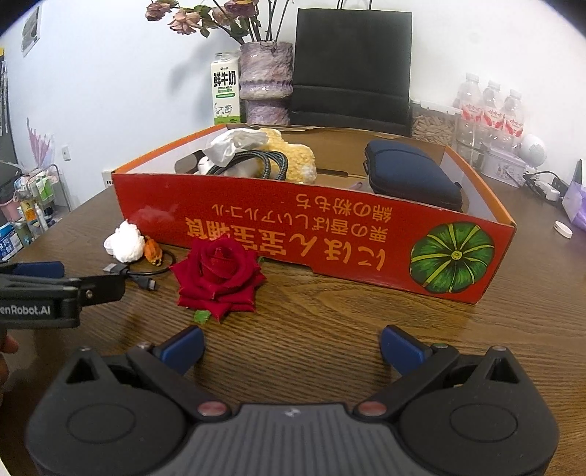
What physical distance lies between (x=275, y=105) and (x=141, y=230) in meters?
0.486

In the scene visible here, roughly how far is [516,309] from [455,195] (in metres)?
0.112

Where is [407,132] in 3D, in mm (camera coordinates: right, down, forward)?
(242, -282, 495)

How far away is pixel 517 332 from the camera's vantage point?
15.2cm

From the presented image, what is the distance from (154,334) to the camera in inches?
6.17

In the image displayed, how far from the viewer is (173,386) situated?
63 millimetres

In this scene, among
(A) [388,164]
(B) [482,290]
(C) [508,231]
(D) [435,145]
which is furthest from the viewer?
(D) [435,145]

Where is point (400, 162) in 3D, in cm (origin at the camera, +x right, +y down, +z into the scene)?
(8.5, -8.1, 19.5)

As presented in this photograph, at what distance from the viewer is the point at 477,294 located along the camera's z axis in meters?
0.168

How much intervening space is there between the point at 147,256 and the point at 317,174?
258mm

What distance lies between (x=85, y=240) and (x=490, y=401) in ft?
1.178

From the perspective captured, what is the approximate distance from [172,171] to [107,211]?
0.128 m

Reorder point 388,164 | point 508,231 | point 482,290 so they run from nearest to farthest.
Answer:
point 508,231 → point 482,290 → point 388,164

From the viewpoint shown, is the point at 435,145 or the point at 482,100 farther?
the point at 482,100

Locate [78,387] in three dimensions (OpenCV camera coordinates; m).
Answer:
(-0.057, 0.033, 0.050)

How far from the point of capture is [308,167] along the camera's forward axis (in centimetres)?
29.7

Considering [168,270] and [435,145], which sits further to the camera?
[435,145]

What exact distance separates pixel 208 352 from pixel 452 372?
0.128 meters

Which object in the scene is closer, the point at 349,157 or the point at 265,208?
the point at 265,208

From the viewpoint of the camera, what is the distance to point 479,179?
19.5 cm

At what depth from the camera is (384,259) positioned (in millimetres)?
175

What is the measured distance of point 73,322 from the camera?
0.097 meters

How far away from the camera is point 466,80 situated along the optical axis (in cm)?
42.7
